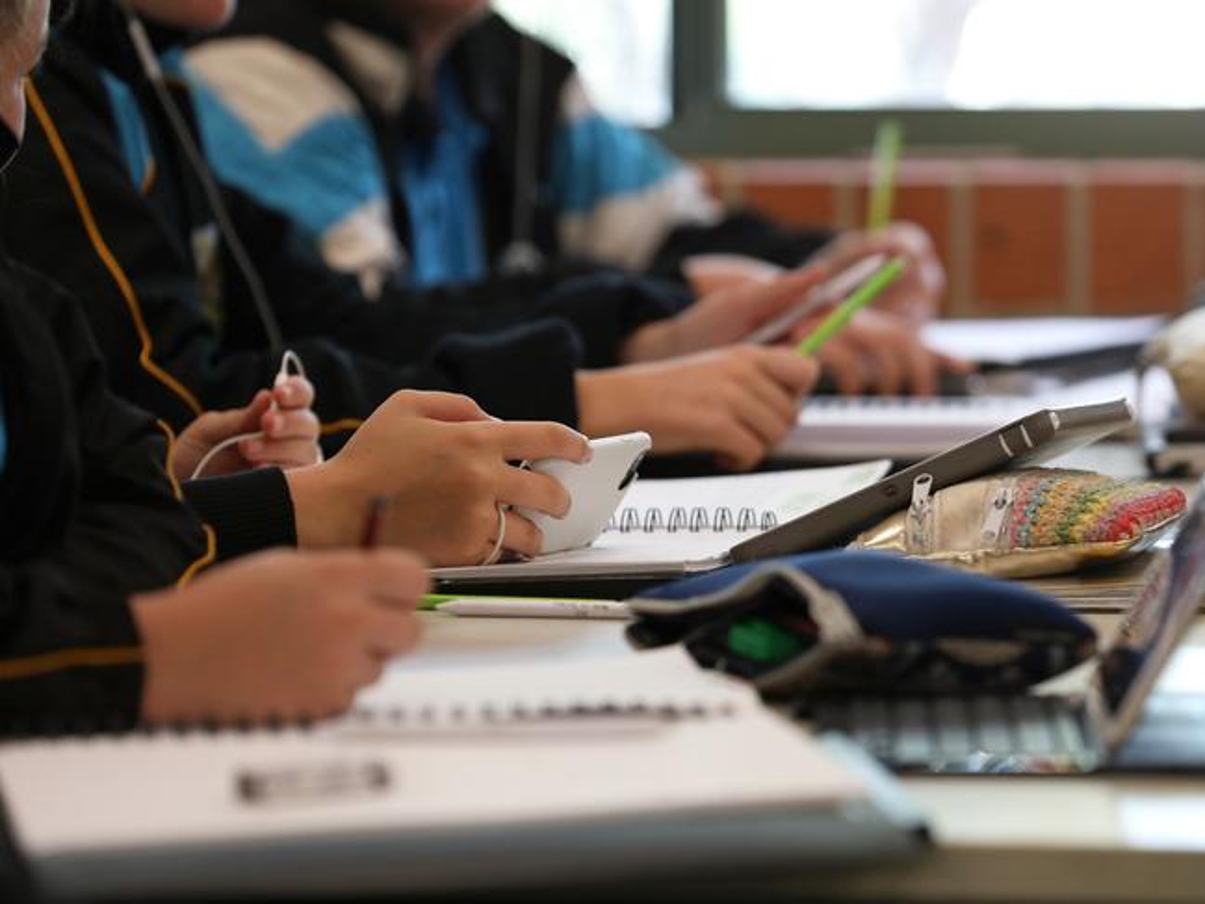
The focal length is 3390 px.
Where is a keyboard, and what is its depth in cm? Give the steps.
Pixel: (966, 732)
Edge pixels: (803, 713), (1100, 743)
Size in pixels = sqrt((1100 - 803)^2 + (743 - 713)^2) = 299 px
True size ≈ 12.1 cm
Depth = focal length * true size / size in pixels = 3390 * 12.1 / 299 = 137.2 cm
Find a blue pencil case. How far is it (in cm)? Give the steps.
Pixel: (862, 626)
Edge pixels: (635, 615), (1096, 641)
Size in pixels = sqrt((1096 - 635)^2 + (641 - 615)^2) = 462 px
True size ≈ 19.0 cm
Depth = focal length * true size / size in pixels = 3390 * 19.0 / 462 = 139.4 cm
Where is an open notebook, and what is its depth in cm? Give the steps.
Pixel: (686, 522)
Edge pixels: (440, 581), (890, 463)
Size in pixels = sqrt((890 - 440)^2 + (581 - 463)^2) = 465 px
True size ≈ 24.6 cm
Depth = focal length * true size / size in pixels = 3390 * 24.6 / 465 = 179.3 cm
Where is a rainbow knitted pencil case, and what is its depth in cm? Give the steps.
Pixel: (1029, 520)
Edge pixels: (855, 542), (1181, 509)
Size in pixels = sqrt((1181 - 855)^2 + (542 - 509)^2) = 328 px
True size ≈ 16.1 cm
Depth = focal length * true size / size in pixels = 3390 * 16.1 / 328 = 166.4 cm
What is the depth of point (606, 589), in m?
1.66
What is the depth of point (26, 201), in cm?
189.4
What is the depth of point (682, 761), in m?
1.25
